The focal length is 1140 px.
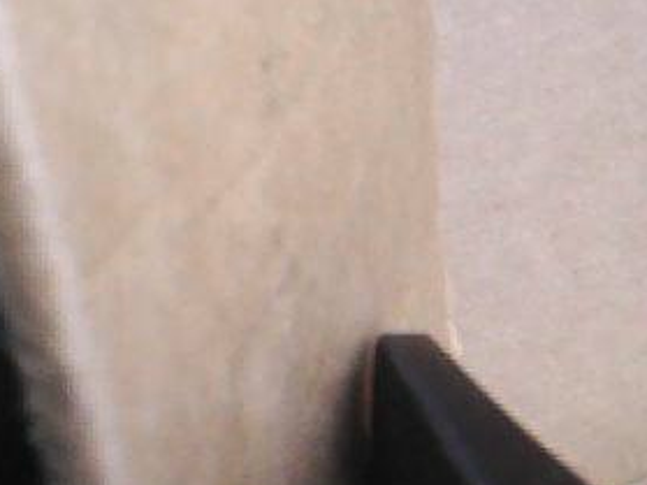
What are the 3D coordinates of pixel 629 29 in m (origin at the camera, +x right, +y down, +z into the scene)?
(0.050, -0.035, 0.192)

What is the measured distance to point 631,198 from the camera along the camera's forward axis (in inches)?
8.04

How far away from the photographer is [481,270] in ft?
0.648

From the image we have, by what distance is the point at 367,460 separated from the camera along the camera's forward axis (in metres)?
0.126

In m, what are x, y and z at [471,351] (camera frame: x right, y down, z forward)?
(0.025, 0.018, 0.203)

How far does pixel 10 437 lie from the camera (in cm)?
9.9

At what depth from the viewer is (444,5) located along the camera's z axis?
0.177 meters

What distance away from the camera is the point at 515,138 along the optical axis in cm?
19.1

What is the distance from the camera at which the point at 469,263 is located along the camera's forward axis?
19.6 centimetres

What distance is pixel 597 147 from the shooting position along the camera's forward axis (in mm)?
198

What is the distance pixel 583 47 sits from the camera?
0.189 meters
